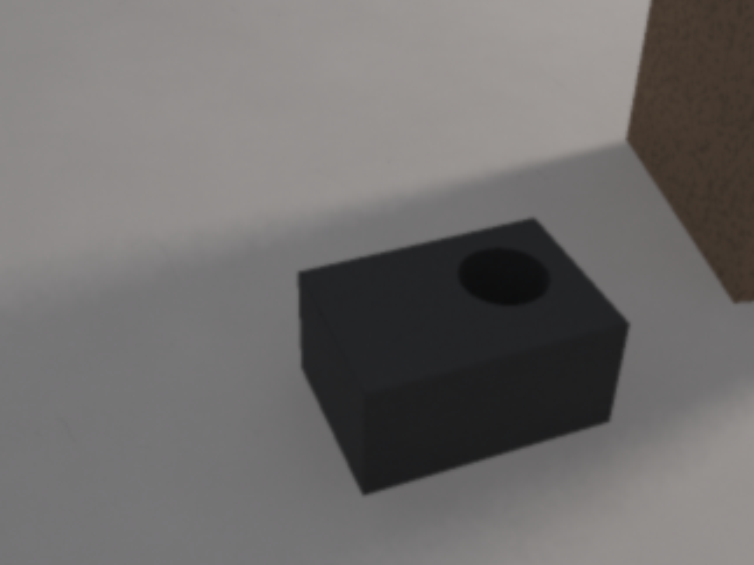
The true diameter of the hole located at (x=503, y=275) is 25 mm.
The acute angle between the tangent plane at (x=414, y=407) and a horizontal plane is 90 degrees.
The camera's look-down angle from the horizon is 39 degrees.
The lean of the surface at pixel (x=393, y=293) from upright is 90 degrees.
